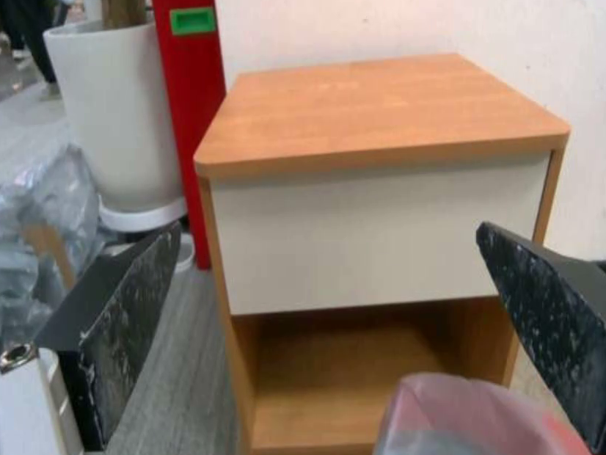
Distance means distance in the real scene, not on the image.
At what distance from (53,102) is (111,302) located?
10.201ft

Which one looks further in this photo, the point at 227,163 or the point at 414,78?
the point at 414,78

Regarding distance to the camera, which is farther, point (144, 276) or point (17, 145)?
point (17, 145)

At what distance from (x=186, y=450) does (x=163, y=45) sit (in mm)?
636

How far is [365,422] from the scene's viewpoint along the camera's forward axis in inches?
22.50

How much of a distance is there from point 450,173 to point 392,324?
0.39 m

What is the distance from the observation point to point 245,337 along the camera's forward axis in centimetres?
54.0

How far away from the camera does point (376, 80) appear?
1.751 feet

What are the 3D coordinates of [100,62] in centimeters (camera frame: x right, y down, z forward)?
(-49.8, -30.4, 85.1)

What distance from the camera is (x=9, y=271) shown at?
24.52 inches

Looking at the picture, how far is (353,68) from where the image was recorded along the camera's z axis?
1.961 ft

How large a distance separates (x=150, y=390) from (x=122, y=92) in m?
0.56

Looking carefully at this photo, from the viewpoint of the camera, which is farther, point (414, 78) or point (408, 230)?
point (414, 78)

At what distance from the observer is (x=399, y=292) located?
437 mm

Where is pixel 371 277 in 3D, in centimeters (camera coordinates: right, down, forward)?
(8.1, 4.4, 42.9)

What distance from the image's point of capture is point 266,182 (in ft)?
1.24

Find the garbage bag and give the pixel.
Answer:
[457,423]

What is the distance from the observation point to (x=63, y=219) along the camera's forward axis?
926 millimetres
